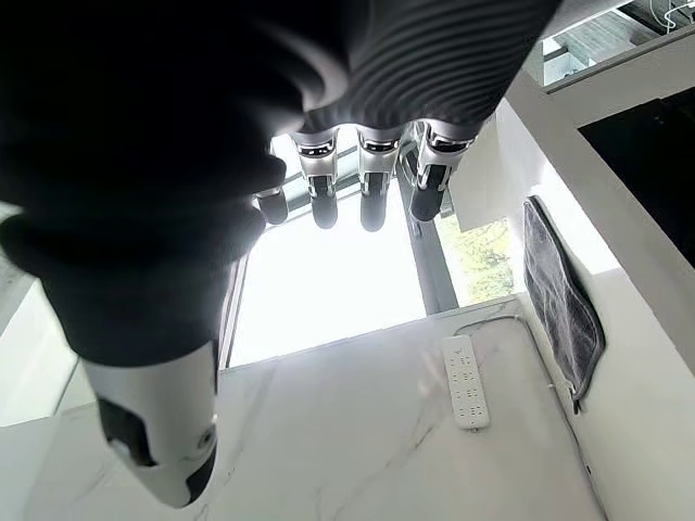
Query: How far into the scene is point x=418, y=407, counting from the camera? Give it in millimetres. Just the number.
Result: 871
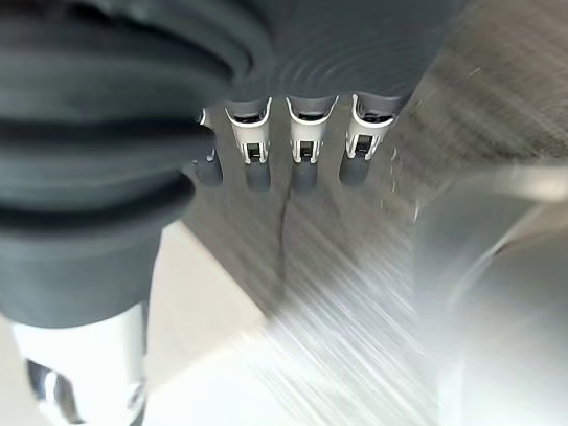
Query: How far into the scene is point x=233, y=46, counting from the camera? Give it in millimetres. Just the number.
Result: 63
